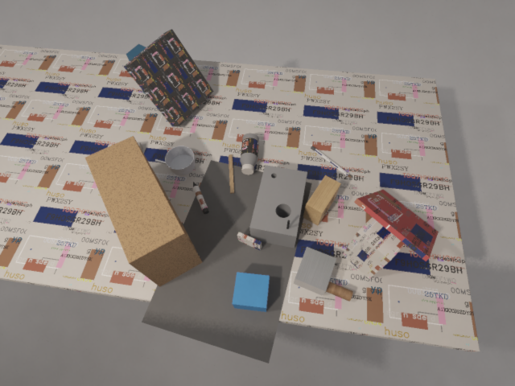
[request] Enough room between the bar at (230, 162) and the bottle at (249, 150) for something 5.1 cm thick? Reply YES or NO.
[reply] NO.
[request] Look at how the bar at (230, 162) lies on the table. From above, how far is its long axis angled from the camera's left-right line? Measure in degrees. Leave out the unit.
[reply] 85
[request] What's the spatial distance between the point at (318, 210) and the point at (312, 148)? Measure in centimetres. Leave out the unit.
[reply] 22.3
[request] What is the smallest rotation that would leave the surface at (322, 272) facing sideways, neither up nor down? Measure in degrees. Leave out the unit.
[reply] 90
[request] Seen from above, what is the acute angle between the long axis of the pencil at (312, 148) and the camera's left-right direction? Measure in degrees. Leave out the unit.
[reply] 46
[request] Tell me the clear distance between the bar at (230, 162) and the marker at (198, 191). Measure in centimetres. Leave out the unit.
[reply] 6.6
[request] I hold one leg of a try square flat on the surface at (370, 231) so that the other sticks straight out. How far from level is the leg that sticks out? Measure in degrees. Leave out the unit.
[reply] 90
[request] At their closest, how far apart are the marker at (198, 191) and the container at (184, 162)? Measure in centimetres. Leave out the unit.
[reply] 3.1
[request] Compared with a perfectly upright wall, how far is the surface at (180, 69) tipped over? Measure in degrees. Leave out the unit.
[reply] 33
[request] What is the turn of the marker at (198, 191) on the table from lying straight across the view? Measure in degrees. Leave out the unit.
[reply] 65
